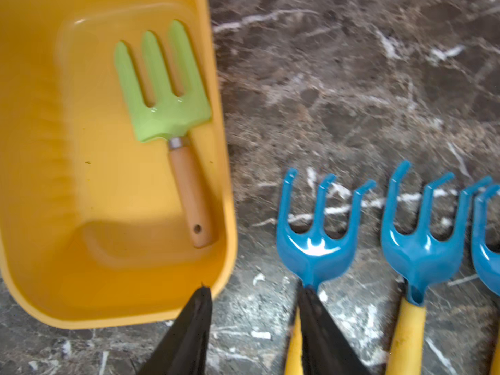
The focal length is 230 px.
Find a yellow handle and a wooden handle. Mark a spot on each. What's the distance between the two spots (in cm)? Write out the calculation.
Yellow handle: at (403, 364), depth ~ 19.4 cm
Wooden handle: at (191, 185), depth ~ 18.7 cm
Gap in the image plane ~ 22.7 cm
Depth gap = 19.4 - 18.7 = 0.7 cm
Distance = sqrt(gap in the image plane**2 + depth gap**2) = sqrt(22.7**2 + 0.7**2) = 22.7 cm
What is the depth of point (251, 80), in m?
0.205
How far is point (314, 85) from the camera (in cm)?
20.4
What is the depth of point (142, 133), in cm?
20.3
